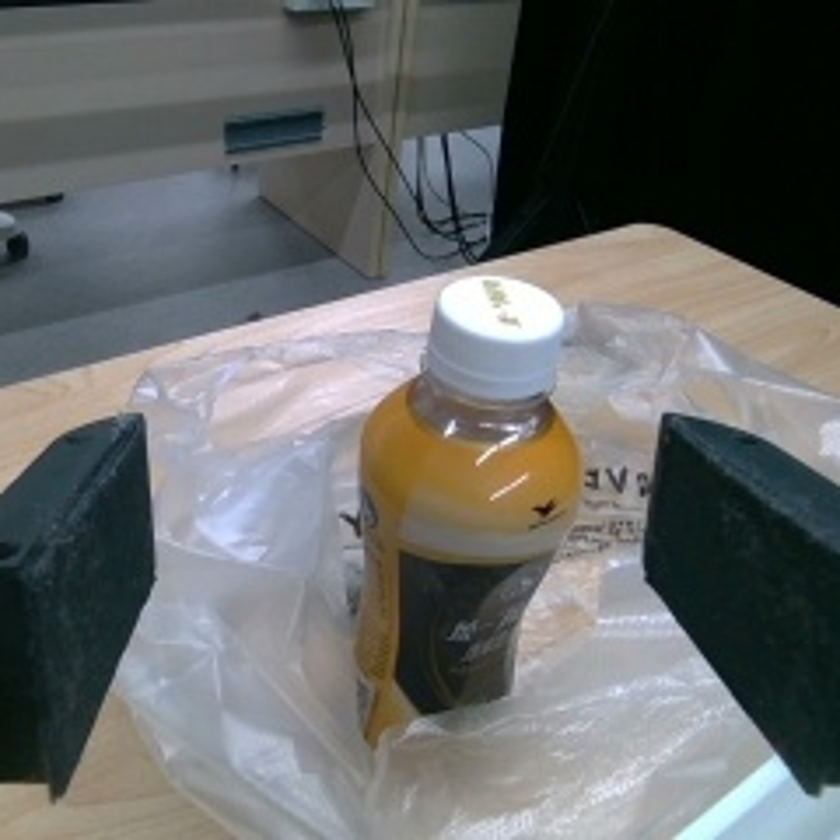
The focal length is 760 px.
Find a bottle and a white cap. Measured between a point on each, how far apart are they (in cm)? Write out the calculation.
Bottle: pixel (470, 456), depth ≈ 17.7 cm
White cap: pixel (495, 316), depth ≈ 16.9 cm
Gap across the image ≈ 3.2 cm
Depth gap = 17.7 - 16.9 = 0.8 cm
Distance = √(gap across the image² + depth gap²) = √(3.2² + 0.8²) = 3.3 cm
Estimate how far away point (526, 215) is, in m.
1.488
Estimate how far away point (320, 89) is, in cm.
145.9
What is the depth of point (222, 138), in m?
1.418
